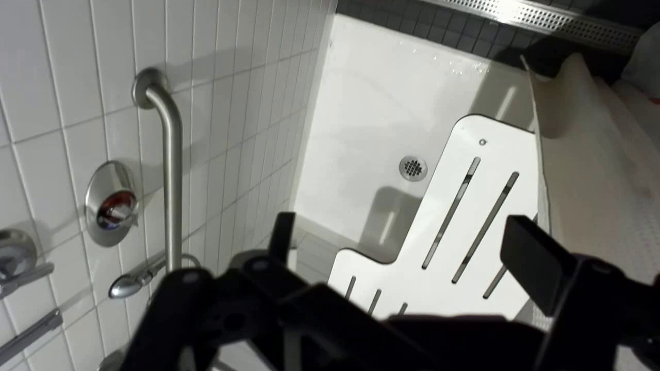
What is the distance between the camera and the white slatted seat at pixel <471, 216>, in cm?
96.9 centimetres
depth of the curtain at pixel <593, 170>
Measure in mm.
538 millimetres
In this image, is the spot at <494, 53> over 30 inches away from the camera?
yes
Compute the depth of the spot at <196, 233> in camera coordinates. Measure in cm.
107.7 centimetres
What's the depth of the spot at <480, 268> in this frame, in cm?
102.6 centimetres
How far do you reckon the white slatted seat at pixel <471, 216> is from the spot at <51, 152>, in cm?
88.9 centimetres
